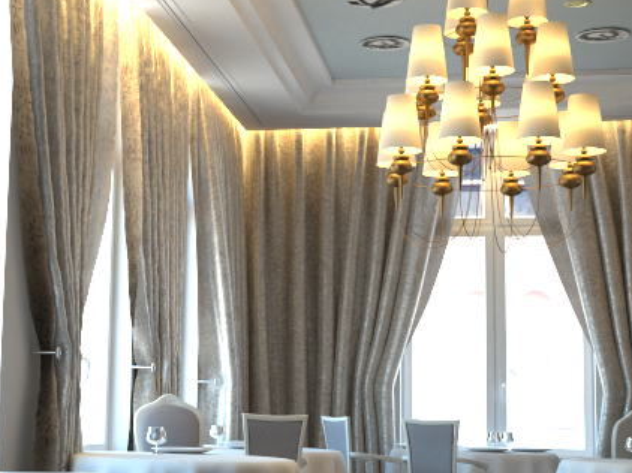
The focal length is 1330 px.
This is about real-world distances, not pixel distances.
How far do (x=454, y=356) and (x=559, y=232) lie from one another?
6.88 m

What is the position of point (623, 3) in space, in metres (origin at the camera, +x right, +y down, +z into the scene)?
(2.35, -1.80, 10.63)

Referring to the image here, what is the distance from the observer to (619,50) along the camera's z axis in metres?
11.9

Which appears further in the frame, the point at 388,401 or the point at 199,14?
the point at 388,401

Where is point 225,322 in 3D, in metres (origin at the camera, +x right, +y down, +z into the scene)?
(-0.84, 0.80, 12.34)

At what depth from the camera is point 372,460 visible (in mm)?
13292

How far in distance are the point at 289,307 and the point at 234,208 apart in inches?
49.3

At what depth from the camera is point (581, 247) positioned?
43.7 feet

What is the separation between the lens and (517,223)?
13961 millimetres

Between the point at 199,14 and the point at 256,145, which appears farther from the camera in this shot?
the point at 256,145

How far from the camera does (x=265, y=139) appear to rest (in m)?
14.1

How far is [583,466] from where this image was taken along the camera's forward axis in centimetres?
1009

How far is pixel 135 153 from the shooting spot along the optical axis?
985 centimetres

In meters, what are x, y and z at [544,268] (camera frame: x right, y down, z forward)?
(3.33, 0.47, 20.27)

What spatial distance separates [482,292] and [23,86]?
44.4 ft

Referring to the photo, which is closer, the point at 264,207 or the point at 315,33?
the point at 315,33

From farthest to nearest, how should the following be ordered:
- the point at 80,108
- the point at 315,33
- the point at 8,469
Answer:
1. the point at 315,33
2. the point at 80,108
3. the point at 8,469

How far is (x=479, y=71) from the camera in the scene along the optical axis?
847 cm

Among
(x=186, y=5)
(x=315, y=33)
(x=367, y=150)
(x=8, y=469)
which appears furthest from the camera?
(x=367, y=150)

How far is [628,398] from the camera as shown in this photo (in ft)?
42.8

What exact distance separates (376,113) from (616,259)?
2696 millimetres

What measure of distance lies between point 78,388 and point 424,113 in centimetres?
292

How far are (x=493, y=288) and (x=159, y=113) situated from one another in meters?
4.83
